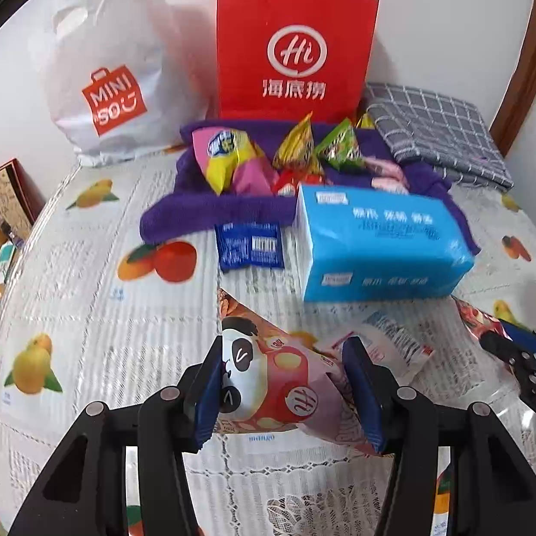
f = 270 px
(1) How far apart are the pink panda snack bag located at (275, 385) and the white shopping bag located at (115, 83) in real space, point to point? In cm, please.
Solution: ~40.5 cm
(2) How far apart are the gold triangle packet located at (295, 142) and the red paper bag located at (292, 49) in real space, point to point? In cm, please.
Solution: ~17.3 cm
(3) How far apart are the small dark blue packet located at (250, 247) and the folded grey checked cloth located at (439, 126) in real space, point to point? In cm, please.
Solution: ~46.2 cm
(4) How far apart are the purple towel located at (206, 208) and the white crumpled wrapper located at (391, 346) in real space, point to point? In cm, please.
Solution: ~20.0 cm
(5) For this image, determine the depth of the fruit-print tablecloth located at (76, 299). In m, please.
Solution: 0.196 m, roughly.
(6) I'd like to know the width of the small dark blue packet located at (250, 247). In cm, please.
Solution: Roughly 5.9 cm.
